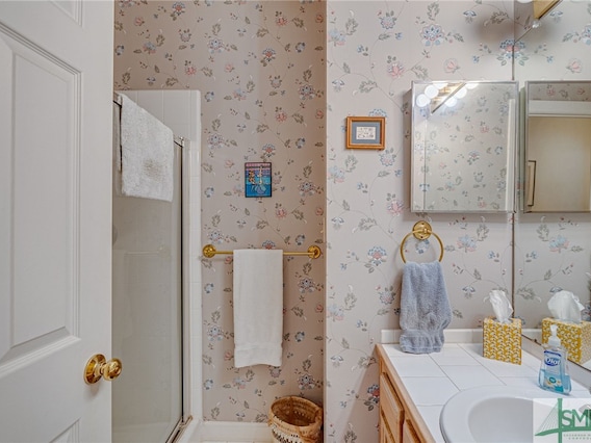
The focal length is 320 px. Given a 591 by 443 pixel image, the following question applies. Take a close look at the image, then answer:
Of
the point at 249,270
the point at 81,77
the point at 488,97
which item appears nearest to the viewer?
the point at 81,77

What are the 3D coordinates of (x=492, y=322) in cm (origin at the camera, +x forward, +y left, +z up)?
(112, -71, -36)

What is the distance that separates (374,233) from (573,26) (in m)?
0.93

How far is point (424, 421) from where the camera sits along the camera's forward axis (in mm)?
779

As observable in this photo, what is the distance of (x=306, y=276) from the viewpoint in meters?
1.75

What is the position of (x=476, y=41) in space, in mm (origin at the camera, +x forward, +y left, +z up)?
(1260, -724, 722)

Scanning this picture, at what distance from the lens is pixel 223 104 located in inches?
69.8

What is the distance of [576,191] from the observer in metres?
0.98

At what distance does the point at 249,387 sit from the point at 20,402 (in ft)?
4.54

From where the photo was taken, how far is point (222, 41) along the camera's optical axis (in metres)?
1.76

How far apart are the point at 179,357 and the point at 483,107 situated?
182cm

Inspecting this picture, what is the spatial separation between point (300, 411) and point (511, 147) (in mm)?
1600

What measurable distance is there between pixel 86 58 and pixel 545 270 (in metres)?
1.51

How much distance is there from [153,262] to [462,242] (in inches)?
51.3

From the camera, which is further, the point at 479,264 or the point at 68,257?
the point at 479,264

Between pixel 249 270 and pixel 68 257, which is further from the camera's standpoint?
pixel 249 270

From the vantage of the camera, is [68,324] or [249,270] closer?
[68,324]

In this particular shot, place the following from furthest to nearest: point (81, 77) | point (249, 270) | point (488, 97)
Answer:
point (249, 270)
point (488, 97)
point (81, 77)

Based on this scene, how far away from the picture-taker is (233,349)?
1.77 meters

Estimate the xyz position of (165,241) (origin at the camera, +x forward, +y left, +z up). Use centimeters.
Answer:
(154, 61, -10)

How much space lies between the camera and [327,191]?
1.29 meters

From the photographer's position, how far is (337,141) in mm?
1283

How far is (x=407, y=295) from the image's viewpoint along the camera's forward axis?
3.93 feet
